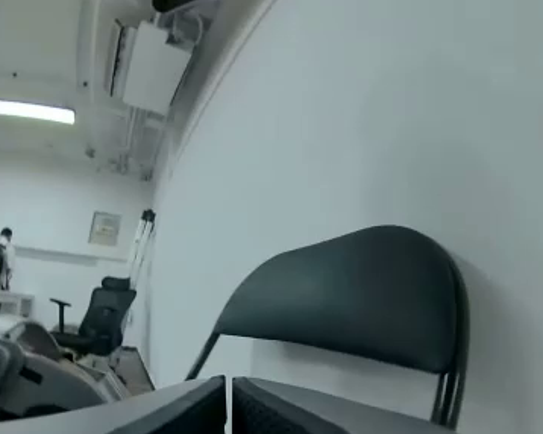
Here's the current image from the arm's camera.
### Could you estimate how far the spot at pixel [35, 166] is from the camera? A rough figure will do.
280 centimeters

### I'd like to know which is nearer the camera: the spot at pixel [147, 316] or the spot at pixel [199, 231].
The spot at pixel [199, 231]

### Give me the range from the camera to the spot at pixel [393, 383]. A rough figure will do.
29 centimeters

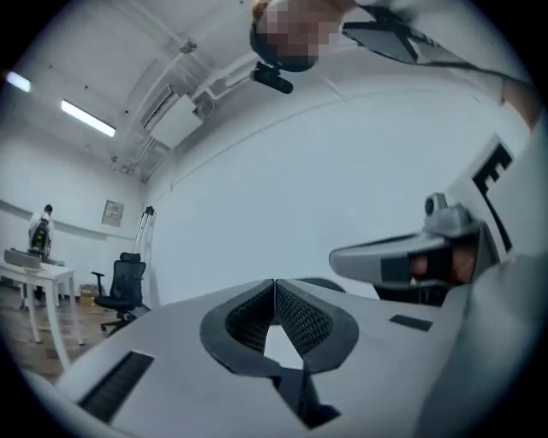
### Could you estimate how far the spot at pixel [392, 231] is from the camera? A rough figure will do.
65 centimeters

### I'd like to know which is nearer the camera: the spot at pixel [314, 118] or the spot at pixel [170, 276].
The spot at pixel [314, 118]

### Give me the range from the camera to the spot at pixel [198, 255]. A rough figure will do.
126 centimeters

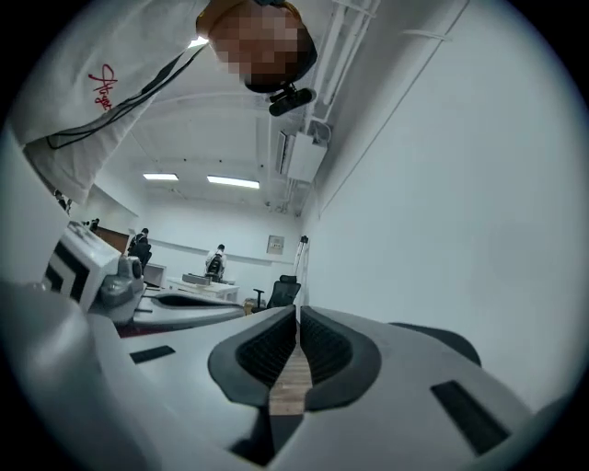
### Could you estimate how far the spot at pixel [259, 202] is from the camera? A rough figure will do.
434 centimeters

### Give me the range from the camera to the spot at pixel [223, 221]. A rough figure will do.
424 centimeters

